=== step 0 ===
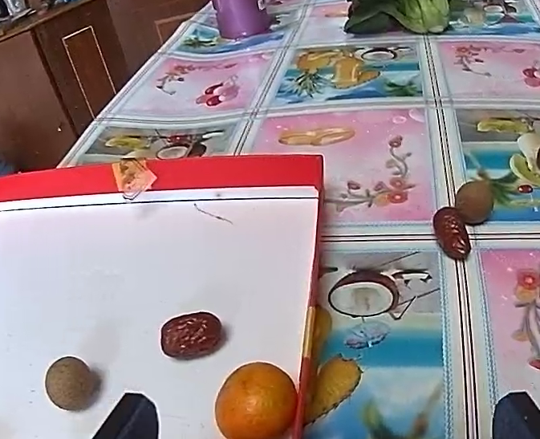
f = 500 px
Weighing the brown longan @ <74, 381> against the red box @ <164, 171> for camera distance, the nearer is the brown longan.
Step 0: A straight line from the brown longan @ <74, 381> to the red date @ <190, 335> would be 5.6 centimeters long.
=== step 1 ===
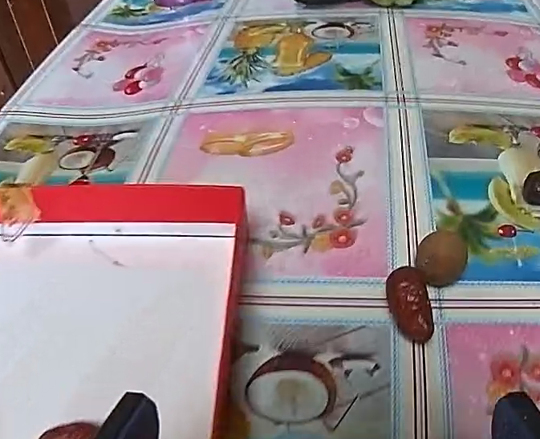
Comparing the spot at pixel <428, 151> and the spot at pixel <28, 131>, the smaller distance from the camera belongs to the spot at pixel <428, 151>.
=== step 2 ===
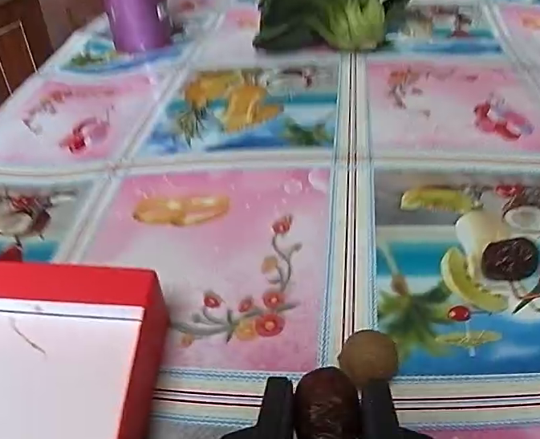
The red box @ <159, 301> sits 19.2 centimeters from the camera.
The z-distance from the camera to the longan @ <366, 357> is 16.2 centimeters.
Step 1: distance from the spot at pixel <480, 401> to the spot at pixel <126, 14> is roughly 47.8 centimeters
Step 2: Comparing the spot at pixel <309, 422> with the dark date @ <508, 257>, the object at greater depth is the dark date @ <508, 257>.
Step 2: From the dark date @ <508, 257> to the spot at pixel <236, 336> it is 11.9 centimeters.
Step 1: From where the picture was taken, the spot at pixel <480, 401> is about 15.9 centimeters away.
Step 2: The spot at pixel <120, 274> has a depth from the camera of 18.9 centimeters.
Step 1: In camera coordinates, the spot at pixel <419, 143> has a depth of 26.5 centimeters.
